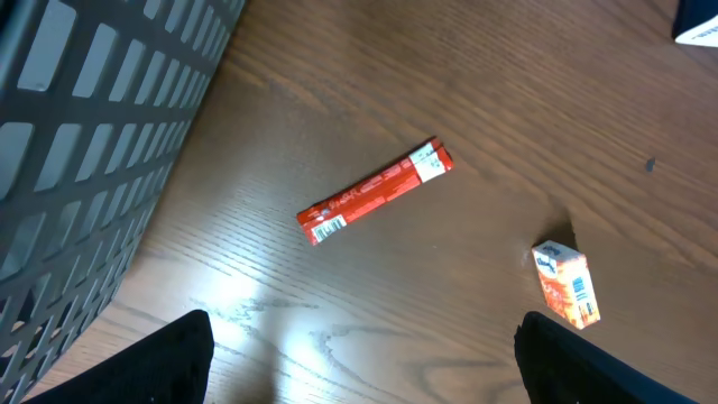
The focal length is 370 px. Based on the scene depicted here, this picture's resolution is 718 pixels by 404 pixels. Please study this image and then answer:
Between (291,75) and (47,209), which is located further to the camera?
(291,75)

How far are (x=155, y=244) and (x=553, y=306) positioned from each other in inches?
16.26

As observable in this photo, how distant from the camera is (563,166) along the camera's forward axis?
37.6 centimetres

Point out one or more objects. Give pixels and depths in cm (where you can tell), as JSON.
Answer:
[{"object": "small orange box", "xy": [565, 284], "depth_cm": 34.5}, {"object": "red stick packet", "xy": [374, 192], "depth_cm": 35.0}, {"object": "dark mesh basket", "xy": [91, 134]}]

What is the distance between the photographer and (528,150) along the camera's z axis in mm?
369

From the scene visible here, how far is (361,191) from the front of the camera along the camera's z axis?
0.35m

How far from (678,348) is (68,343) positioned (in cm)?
61.4

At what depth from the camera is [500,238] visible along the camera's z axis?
1.258 feet

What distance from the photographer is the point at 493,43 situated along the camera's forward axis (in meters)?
0.35

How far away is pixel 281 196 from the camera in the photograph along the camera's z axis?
351 millimetres

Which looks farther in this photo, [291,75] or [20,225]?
[291,75]

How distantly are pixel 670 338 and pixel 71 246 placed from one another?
586 mm

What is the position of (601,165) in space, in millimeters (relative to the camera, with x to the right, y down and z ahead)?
(253, -39, 381)

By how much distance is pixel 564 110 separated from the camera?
365mm

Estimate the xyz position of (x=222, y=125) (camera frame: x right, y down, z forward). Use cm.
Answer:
(-12.7, -7.1, 33.4)

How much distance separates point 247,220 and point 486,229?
0.24 metres

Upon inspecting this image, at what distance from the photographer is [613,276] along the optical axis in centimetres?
40.6

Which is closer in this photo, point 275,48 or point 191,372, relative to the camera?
point 191,372
